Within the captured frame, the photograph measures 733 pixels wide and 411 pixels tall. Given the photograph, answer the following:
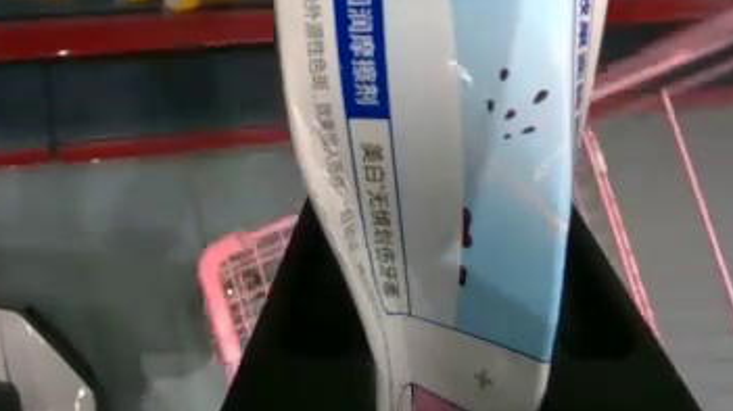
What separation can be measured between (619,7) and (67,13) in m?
0.617

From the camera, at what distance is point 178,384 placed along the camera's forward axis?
3.928 ft

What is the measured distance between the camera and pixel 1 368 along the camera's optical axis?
2.893 ft

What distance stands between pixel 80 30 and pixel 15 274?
1.959 ft

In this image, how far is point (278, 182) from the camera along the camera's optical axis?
1222 millimetres

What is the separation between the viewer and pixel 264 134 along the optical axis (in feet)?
3.648

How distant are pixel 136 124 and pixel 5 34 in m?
0.399

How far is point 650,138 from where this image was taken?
136.5cm

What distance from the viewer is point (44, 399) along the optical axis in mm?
880

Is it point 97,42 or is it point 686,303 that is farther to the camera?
point 686,303

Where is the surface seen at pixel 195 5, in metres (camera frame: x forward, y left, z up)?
(0.684, 0.174, 0.201)

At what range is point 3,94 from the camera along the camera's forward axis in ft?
3.361

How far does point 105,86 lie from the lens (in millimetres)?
1056

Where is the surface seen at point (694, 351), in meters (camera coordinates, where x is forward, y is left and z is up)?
(1.381, -0.646, -0.290)

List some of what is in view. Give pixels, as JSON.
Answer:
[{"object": "box", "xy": [439, 49]}]

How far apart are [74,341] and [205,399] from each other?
24.0cm
